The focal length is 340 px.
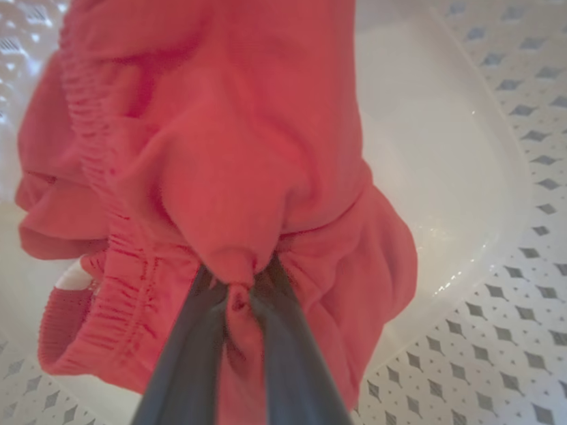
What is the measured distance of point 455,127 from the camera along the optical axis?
0.479 feet

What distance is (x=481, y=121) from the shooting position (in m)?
0.14

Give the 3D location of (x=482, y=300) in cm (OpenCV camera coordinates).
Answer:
(9.3, 4.1, 16.5)

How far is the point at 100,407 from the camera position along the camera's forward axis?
0.616 ft

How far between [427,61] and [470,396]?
0.14 meters

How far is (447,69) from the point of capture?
0.430 ft

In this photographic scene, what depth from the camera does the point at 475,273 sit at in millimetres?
172

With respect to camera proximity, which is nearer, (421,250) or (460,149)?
(460,149)

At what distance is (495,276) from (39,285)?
0.22 meters

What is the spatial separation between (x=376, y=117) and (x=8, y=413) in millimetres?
236

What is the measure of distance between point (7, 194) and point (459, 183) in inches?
8.11

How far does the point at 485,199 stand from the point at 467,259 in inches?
1.34

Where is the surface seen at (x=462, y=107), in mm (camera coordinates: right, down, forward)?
(70, -41, 137)

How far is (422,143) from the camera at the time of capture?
0.16 m

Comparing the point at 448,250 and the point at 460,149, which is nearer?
the point at 460,149

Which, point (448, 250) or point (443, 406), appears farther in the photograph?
point (448, 250)

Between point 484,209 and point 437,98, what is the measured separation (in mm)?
56

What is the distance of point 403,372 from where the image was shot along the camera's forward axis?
0.568ft

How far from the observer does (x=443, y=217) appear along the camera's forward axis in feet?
0.57

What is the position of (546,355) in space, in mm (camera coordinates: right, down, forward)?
(101, 55, 135)

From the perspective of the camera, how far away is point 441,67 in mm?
132
